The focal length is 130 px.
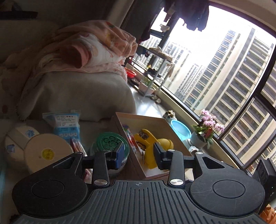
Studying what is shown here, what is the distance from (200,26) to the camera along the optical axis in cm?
144.4

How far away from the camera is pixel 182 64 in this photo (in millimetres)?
2223

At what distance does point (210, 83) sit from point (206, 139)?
1049mm

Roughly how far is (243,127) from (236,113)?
29.7cm

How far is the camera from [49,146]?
0.140 metres

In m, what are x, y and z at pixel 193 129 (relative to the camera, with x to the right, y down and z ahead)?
(0.840, 0.233, 1.833)

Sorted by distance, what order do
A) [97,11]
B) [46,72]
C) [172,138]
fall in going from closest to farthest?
[46,72]
[172,138]
[97,11]

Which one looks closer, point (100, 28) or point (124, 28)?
point (100, 28)

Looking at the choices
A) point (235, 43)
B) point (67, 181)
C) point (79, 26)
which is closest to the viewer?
point (67, 181)

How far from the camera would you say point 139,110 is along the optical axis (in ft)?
5.884

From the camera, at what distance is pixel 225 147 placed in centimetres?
160.8

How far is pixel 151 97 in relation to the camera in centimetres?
232.7

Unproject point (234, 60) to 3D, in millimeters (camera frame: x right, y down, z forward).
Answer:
(1639, -906, 1609)

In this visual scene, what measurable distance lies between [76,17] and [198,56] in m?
2.066

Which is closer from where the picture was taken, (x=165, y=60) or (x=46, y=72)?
(x=46, y=72)

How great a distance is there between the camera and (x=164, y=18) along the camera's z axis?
5.075 ft

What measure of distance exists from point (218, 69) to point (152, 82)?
122.4 centimetres

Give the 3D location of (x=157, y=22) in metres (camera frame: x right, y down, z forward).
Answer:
(0.440, -2.133, 2.444)

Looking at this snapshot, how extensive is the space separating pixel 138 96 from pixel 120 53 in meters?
1.792

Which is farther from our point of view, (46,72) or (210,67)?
(210,67)

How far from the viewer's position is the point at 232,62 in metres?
1.649

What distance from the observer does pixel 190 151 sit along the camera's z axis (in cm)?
143.6

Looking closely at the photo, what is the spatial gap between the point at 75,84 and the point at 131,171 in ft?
0.742
